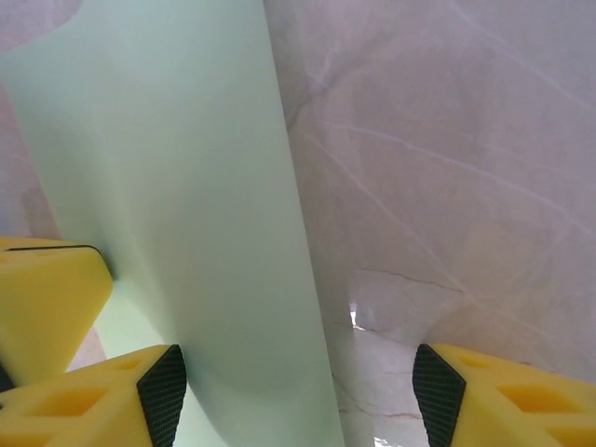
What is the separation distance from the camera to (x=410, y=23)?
0.07 m

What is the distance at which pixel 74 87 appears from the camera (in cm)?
9.7

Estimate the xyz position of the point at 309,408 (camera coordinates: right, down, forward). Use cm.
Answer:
(0.5, 5.2, 10.3)

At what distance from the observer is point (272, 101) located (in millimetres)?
83

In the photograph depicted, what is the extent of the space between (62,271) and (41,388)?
0.03 metres

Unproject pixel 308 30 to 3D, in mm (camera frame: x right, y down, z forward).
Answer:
(3, -41, 77)

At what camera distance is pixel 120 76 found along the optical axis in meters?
0.09

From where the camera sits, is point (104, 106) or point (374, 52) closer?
point (374, 52)

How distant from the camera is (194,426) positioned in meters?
0.12

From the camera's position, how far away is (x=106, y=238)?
0.11 metres

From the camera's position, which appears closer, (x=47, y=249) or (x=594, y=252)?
(x=594, y=252)

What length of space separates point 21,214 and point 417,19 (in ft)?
0.42

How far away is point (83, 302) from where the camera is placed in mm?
98

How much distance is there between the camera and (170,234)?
100 millimetres

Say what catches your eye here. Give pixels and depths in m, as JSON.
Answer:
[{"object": "sheet", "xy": [176, 185], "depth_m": 0.096}]

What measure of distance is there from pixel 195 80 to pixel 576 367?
0.11m

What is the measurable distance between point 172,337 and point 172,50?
3.17 inches

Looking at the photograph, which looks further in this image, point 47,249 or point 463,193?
point 47,249
